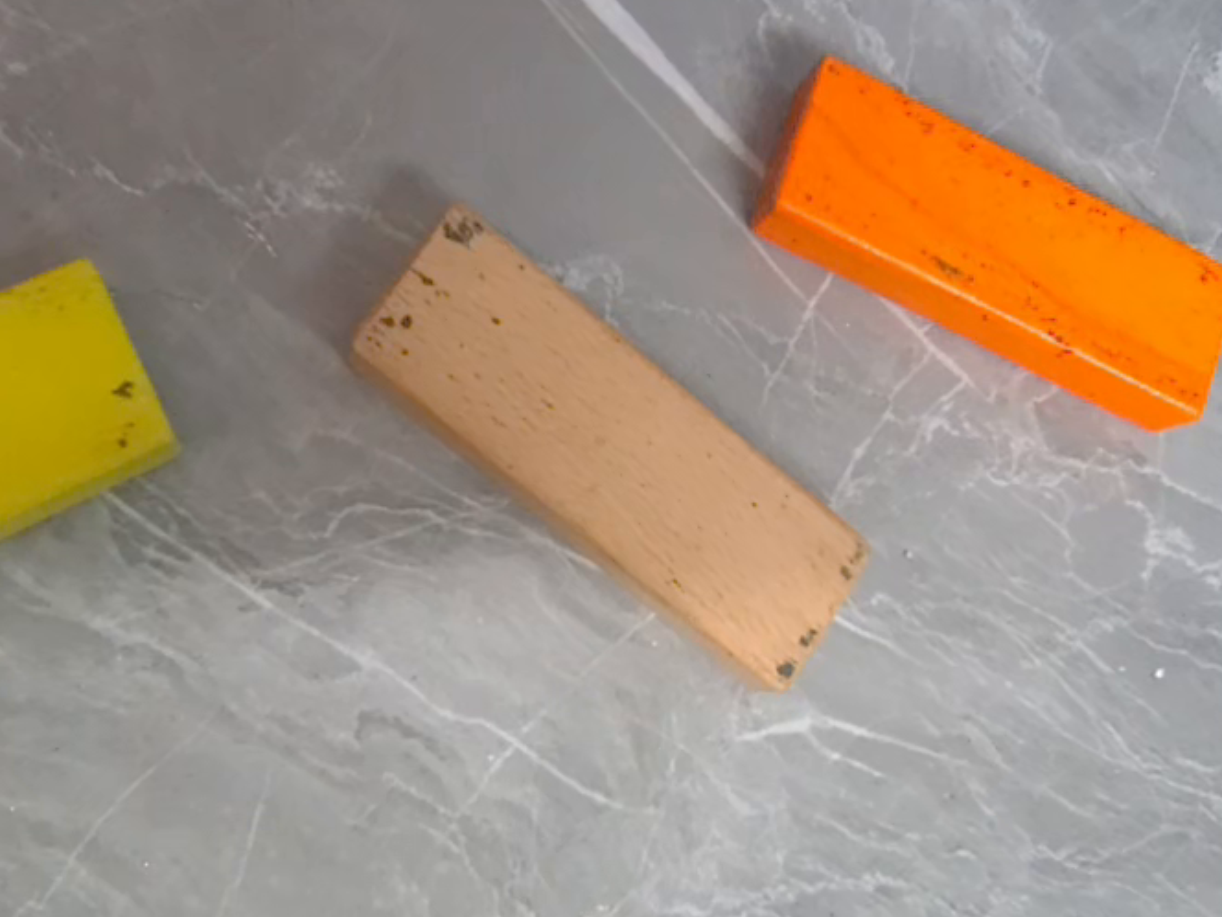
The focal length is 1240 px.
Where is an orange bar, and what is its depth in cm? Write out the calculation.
Position in the image: (910, 199)
Opposite edges: (788, 143), (1217, 358)
Size in the image = √((1217 - 788)² + (358 - 143)²) = 480 px
True size ≈ 8.9 cm
Depth = focal length × true size / size in the image = 1240 × 8.9 / 480 = 23.0 cm
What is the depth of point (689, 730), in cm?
21.6
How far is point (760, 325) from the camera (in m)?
0.225
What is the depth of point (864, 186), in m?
0.216
